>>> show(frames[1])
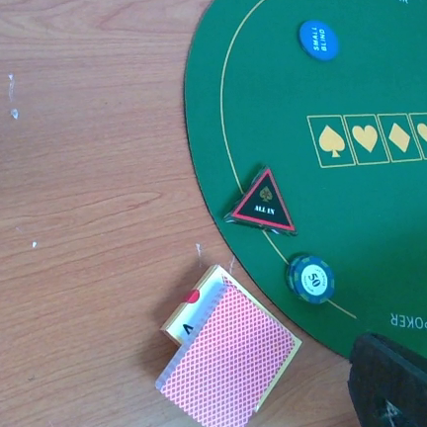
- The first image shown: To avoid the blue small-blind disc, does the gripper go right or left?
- Left.
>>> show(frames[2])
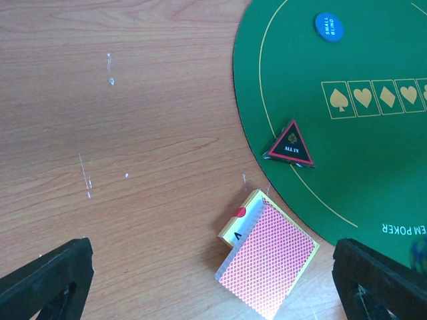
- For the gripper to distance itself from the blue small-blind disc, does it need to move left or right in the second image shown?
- Left.
